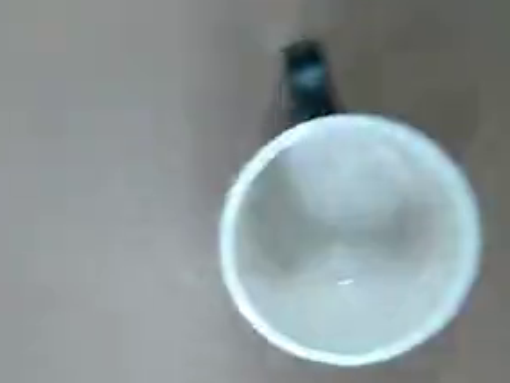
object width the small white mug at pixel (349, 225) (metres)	0.098
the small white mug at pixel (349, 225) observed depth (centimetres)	34.0
